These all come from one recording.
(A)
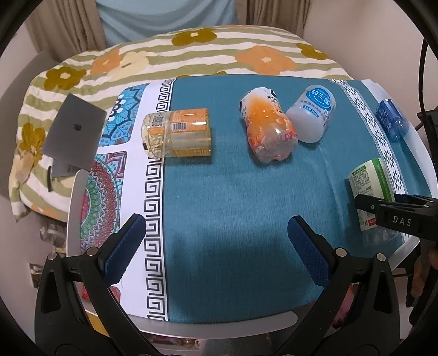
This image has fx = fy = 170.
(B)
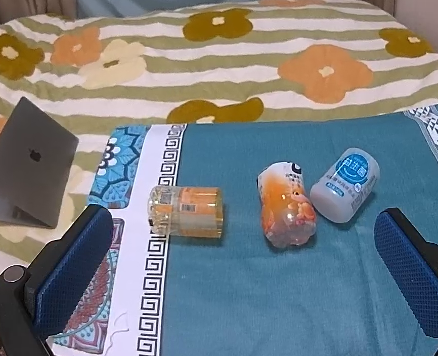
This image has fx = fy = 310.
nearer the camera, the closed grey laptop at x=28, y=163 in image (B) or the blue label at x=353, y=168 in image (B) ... blue label
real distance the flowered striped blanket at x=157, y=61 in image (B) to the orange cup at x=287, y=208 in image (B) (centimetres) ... 79
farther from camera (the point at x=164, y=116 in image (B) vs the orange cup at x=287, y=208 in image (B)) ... point at x=164, y=116 in image (B)
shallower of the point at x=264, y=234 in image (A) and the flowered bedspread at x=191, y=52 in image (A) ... point at x=264, y=234 in image (A)
